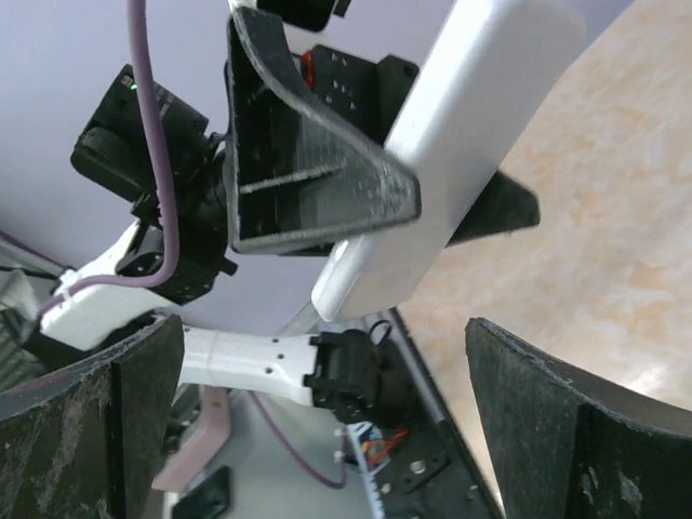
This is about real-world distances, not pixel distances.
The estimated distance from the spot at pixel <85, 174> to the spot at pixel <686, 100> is 0.58 m.
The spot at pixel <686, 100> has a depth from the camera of 0.51 m.
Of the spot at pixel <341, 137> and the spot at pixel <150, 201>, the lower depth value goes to the spot at pixel <341, 137>.
